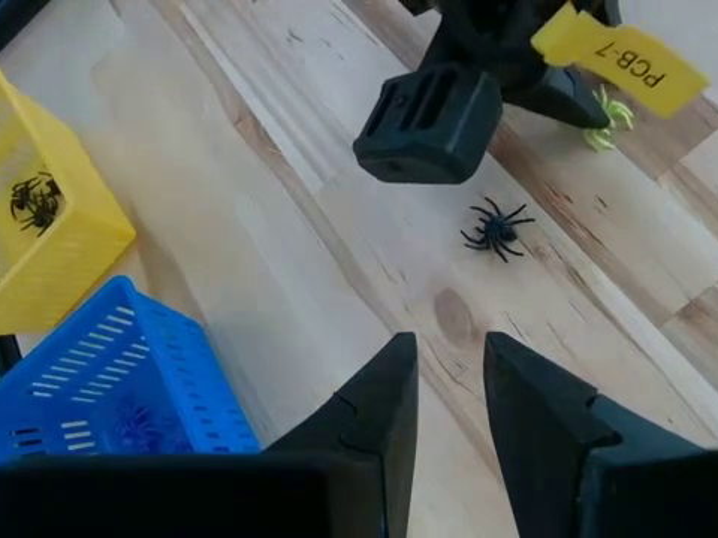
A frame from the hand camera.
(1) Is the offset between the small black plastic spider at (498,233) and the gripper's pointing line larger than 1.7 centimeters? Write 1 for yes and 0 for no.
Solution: 1
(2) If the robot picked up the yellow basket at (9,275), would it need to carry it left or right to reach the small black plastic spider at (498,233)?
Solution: right
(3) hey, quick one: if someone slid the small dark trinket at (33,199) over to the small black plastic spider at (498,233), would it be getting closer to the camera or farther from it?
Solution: closer
